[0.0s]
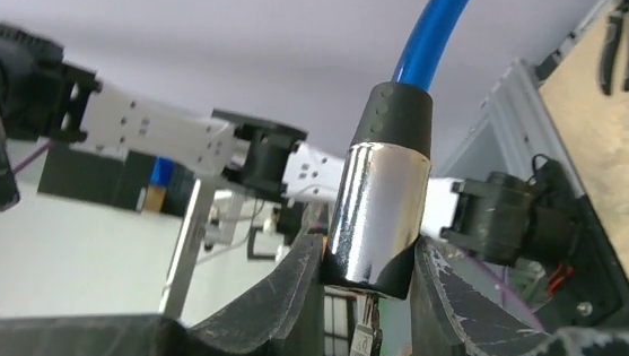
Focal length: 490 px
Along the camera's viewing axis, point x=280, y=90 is 75.6 centimetres out.
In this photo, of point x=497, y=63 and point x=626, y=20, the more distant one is point x=497, y=63.
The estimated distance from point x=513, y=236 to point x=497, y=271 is 19.0 centimetres.
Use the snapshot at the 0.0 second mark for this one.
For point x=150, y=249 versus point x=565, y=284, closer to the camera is point x=565, y=284.
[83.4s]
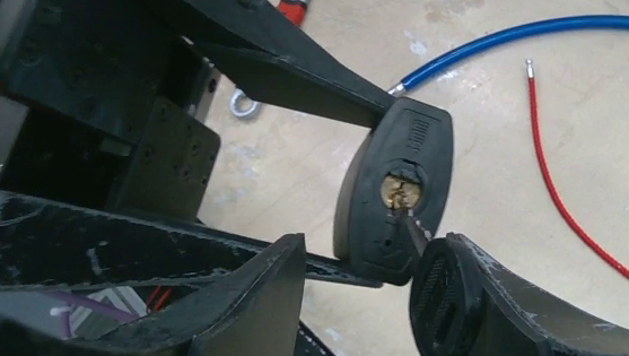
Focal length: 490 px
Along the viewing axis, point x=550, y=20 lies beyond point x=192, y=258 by 27.1 centimetres.
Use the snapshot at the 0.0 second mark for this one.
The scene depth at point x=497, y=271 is 61.7 centimetres.
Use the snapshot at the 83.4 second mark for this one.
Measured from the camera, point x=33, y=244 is 11.5 centimetres away.
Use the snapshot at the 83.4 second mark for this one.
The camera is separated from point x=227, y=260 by 14.7 centimetres.
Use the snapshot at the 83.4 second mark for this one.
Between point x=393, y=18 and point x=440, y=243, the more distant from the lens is point x=393, y=18.
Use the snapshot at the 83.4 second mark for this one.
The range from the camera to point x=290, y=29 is 15.5 centimetres.
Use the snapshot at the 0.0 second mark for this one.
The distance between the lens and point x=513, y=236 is 44.6 centimetres.
